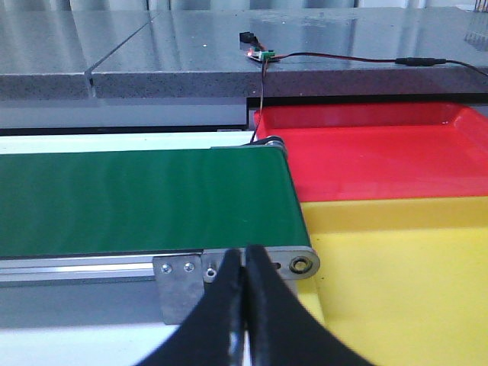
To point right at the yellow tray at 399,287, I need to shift 5 inches to the right and 5 inches down.
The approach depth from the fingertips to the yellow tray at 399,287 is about 6 inches.
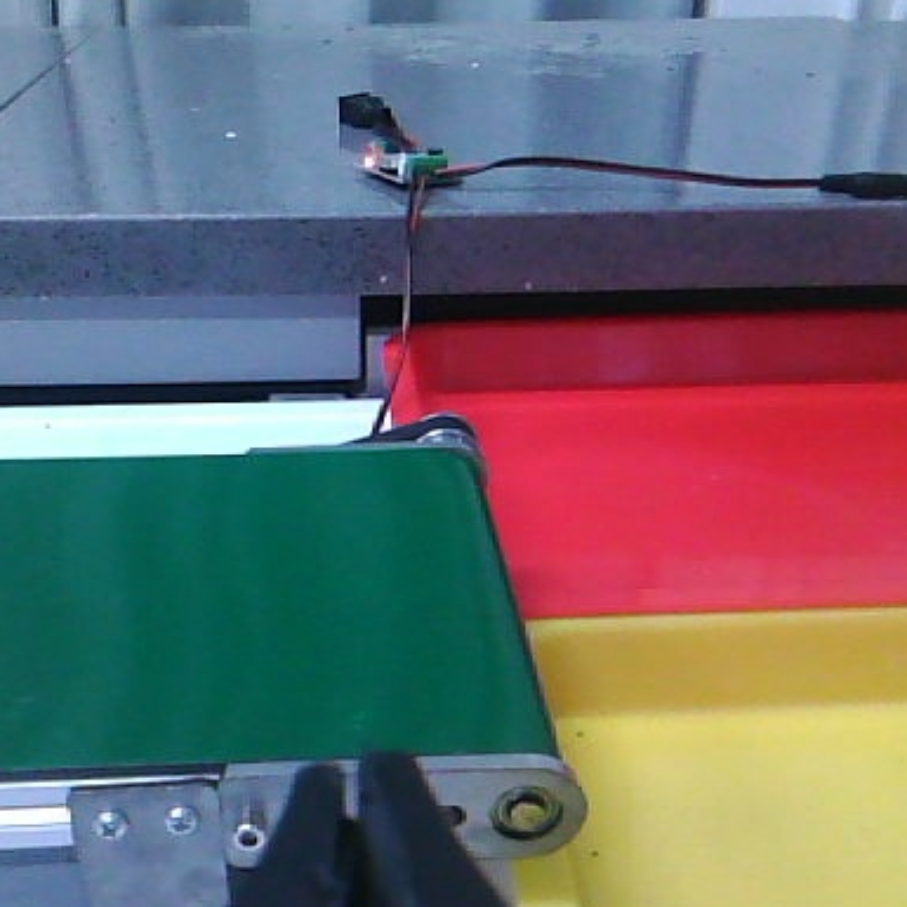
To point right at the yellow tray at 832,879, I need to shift 5 inches to the right and 5 inches down.
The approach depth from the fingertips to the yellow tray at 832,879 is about 7 inches.
